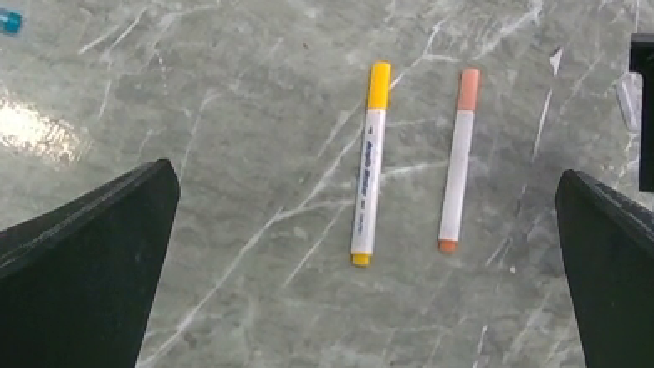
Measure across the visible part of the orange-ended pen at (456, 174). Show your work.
Physical span ≈ 12.2 cm
Endpoints: (446, 252), (471, 69)
Span in pixels = √((471 - 446)² + (252 - 69)²) = 185 px
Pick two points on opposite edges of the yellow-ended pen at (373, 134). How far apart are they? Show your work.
Physical span ≈ 12.5 cm
Endpoints: (359, 266), (381, 62)
Span in pixels = √((381 - 359)² + (266 - 62)²) = 205 px
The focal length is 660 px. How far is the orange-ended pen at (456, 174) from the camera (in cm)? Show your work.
Depth = focal length · physical span / span in pixels = 660 · 12.2 / 185 = 43.5 cm
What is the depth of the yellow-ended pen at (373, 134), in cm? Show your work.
Depth = focal length · physical span / span in pixels = 660 · 12.5 / 205 = 40.2 cm
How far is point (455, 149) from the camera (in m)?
0.43
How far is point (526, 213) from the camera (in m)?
0.46
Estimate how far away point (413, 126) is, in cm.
42.1
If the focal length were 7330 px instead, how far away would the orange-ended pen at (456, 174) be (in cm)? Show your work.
Depth = focal length · physical span / span in pixels = 7330 · 12.2 / 185 = 483.4 cm
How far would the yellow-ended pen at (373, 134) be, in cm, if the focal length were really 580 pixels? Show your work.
Depth = focal length · physical span / span in pixels = 580 · 12.5 / 205 = 35.4 cm
